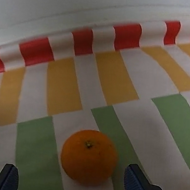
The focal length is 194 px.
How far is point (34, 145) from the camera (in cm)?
17.6
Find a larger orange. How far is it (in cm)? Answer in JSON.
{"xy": [89, 157], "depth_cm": 12.6}
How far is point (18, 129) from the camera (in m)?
0.192
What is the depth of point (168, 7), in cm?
24.9
